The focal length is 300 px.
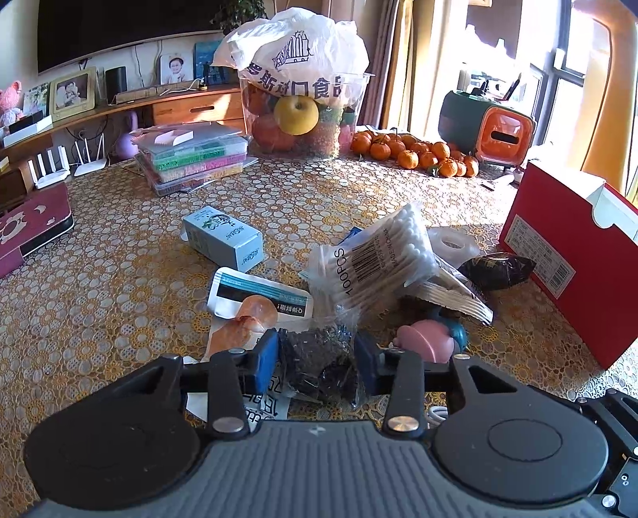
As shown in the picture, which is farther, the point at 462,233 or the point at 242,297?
the point at 462,233

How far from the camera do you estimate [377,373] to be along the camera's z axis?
9.1 cm

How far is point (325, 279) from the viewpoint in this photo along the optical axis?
0.664 ft

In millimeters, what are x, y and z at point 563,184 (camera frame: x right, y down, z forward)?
(237, -77, 204)

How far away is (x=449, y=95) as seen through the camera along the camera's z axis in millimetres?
520

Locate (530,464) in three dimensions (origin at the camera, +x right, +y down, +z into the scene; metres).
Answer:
(0.043, 0.039, 0.037)

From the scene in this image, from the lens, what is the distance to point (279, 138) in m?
0.429

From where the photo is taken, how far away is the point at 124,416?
0.053 m

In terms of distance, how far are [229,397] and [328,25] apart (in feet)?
1.446

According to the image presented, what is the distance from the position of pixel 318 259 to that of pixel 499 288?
0.480ft

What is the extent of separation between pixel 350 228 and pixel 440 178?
245 millimetres

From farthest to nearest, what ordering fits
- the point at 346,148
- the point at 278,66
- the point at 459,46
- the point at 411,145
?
the point at 459,46 → the point at 411,145 → the point at 346,148 → the point at 278,66

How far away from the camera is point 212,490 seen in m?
0.039

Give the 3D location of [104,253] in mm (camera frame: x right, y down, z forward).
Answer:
(-210, -12, 243)

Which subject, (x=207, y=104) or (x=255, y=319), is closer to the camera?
(x=255, y=319)

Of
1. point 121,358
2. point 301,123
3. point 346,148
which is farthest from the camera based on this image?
point 346,148

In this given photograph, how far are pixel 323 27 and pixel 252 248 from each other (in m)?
0.326

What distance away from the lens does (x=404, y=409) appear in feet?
0.211

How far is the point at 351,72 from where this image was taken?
14.25 inches

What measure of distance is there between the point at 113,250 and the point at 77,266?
4.4 centimetres

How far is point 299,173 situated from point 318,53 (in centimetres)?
17.5

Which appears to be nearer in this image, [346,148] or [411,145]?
[346,148]

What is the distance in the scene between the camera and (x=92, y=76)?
3.460 feet
